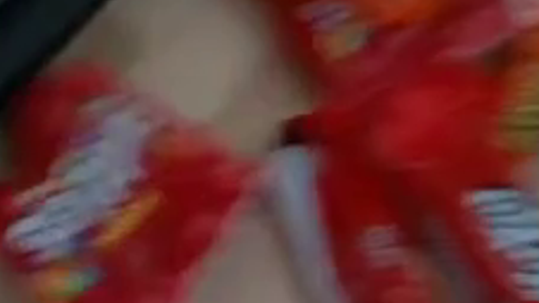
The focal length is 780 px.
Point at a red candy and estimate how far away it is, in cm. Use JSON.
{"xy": [103, 223], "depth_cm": 16.5}
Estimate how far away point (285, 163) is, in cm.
19.8
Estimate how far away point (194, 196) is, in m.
0.175
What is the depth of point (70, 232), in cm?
16.4
